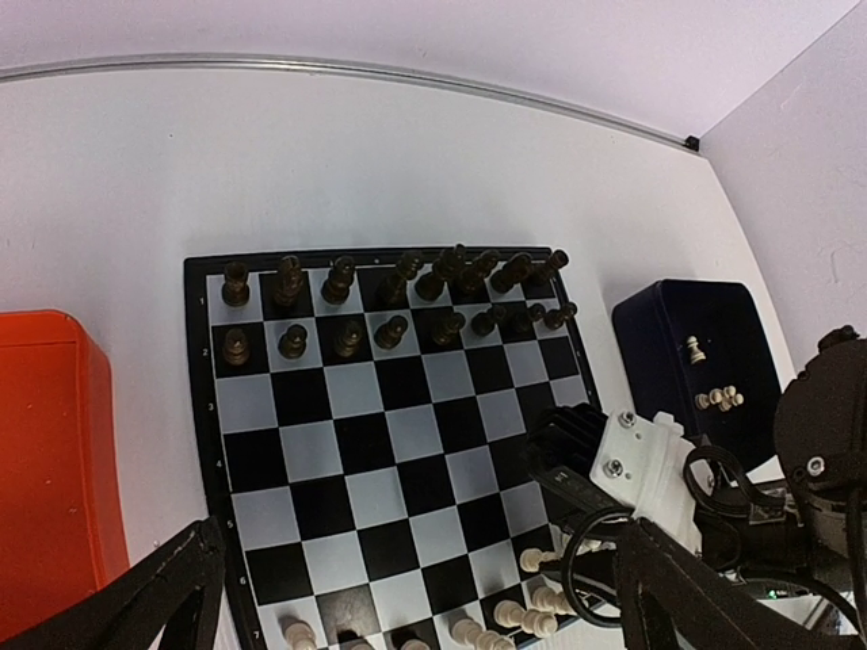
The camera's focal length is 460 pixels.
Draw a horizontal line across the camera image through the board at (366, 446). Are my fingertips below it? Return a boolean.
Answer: true
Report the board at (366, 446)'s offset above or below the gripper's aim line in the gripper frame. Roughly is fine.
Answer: down by 9 cm
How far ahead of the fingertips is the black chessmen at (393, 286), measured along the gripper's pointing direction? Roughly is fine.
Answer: 21 cm
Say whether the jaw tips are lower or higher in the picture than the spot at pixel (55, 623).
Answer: higher
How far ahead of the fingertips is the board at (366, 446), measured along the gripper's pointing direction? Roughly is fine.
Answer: 14 cm
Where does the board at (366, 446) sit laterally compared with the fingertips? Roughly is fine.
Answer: left by 3 cm
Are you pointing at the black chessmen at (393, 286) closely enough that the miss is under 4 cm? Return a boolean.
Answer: true
